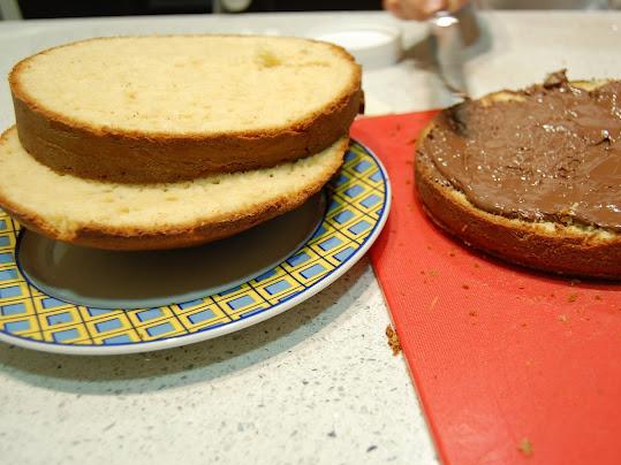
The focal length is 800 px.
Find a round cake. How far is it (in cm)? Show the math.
Location: (182, 105)
Edges: (16, 112), (362, 94)
Apparent size = √((362 − 16)² + (112 − 94)²) = 346 px
Real size ≈ 21.5 cm
Distance from the camera = focal length × real size / apparent size = 800 × 21.5 / 346 = 49.7 cm
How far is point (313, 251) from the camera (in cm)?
48.5
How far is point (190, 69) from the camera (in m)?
0.539
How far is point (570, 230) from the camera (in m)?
0.472
